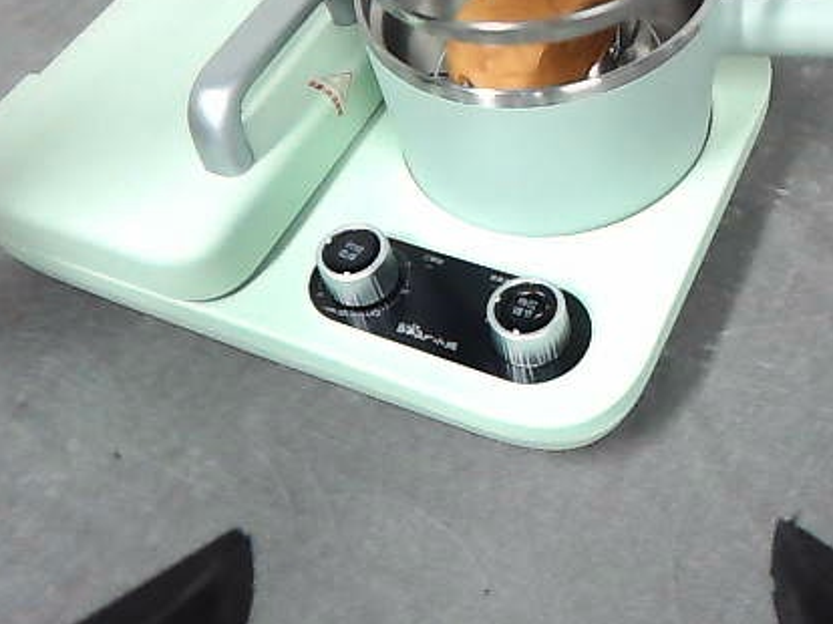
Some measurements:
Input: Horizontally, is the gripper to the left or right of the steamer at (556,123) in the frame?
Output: left
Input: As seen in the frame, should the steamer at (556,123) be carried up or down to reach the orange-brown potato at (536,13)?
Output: up
